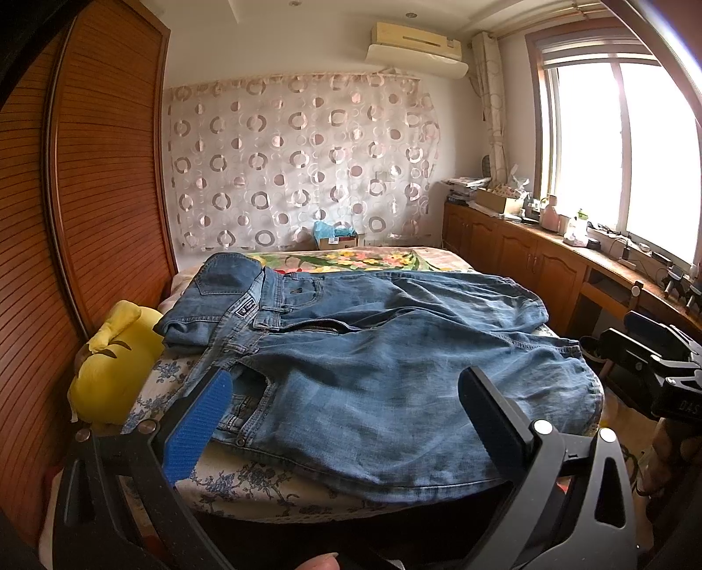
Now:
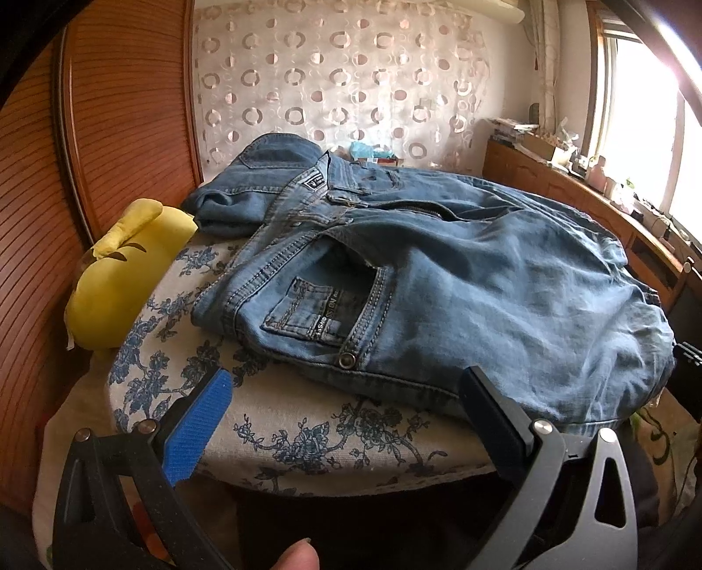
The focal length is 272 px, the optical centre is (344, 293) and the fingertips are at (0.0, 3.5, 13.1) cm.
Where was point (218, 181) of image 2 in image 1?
[177, 310]
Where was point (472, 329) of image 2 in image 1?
[315, 425]
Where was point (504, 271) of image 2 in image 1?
[372, 375]
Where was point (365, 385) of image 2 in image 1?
[252, 455]
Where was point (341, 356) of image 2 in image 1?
[237, 439]
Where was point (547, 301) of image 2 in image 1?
[405, 395]
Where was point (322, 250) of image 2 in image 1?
[239, 371]
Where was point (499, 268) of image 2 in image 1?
[367, 373]
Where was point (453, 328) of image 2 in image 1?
[300, 425]
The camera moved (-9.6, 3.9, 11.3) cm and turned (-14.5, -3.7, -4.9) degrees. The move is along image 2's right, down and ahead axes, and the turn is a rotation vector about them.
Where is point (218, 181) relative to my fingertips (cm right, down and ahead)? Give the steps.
In image 1: (177, 310)
Lens distortion: too large to triangulate
Depth ≈ 27.6 cm
Right of the camera ≈ -14.9 cm
Down from the camera ≈ -13.2 cm
From the fingertips = (right, down, depth) − fingertips = (-14.9, -13.2, 27.6) − (0.0, 3.5, 13.1) = (-14.9, -16.7, 14.5) cm
Would the fingertips close on that exact spot? no
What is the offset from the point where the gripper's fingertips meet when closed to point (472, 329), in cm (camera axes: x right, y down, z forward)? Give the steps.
In image 1: (315, 425)
Lens distortion: too large to triangulate
Depth ≈ 14.8 cm
Right of the camera ≈ 7.6 cm
Down from the camera ≈ 2.2 cm
From the fingertips = (right, down, depth) − fingertips = (7.6, 2.2, 14.8) − (0.0, 3.5, 13.1) = (7.6, -1.3, 1.7) cm
Would the fingertips close on that exact spot? no
